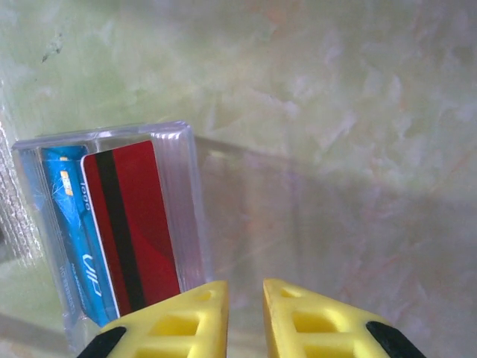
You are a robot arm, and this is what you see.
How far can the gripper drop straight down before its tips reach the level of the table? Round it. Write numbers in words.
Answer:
eight centimetres
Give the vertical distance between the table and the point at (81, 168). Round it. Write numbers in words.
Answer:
four centimetres
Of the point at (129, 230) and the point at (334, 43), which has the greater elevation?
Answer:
the point at (129, 230)
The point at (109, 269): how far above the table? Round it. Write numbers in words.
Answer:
five centimetres
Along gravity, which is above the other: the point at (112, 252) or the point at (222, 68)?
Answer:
the point at (112, 252)
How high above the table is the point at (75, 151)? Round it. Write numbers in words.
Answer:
four centimetres
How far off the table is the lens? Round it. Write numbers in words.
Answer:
sixteen centimetres
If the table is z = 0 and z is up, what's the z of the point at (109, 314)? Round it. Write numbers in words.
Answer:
four centimetres
